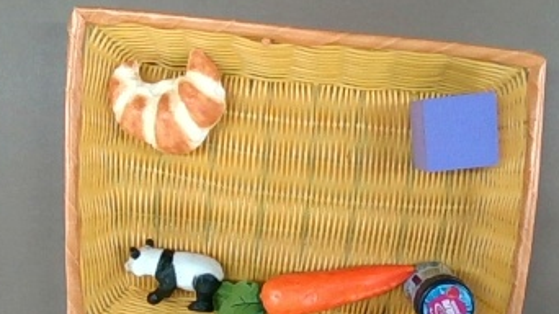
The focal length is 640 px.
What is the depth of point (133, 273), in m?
0.608
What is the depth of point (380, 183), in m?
0.597
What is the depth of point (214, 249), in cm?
60.9
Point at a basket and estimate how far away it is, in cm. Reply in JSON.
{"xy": [306, 182], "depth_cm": 59.9}
